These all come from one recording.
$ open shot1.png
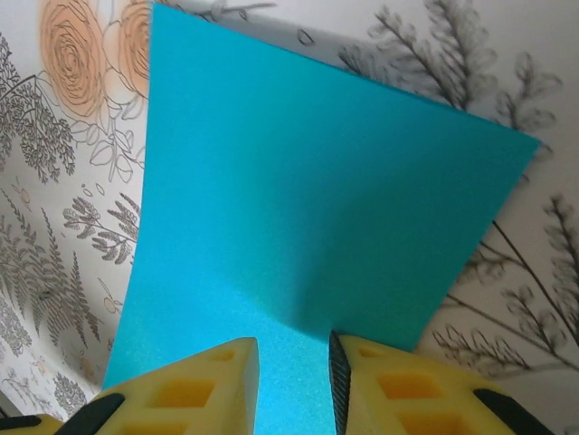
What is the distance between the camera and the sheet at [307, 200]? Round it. Estimated at 0.09 m.
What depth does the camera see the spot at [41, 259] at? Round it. Depth: 0.19 m.
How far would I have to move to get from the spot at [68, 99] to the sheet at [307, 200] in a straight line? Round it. Around 0.11 m, point to point.
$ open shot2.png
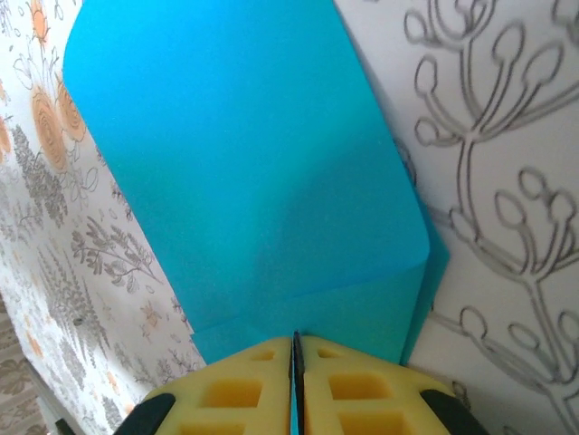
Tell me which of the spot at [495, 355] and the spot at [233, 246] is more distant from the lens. The spot at [233, 246].
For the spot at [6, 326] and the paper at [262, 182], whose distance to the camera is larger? The spot at [6, 326] is more distant.
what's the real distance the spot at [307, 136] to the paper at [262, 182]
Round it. They're about 0.02 m apart.
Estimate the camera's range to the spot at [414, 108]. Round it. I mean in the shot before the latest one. Looks like 0.07 m.
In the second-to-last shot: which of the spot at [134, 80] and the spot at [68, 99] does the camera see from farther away My answer is the spot at [68, 99].
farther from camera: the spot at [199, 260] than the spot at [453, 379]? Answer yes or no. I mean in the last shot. Yes.
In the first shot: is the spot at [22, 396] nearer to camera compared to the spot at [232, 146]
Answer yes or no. No.
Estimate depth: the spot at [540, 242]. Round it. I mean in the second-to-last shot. That's 0.06 m.
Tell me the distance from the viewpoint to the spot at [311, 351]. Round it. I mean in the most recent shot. It's 0.08 m away.
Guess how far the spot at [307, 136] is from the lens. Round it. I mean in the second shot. 0.07 m, roughly.
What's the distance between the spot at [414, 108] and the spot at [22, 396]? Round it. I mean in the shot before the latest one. Around 0.39 m, point to point.
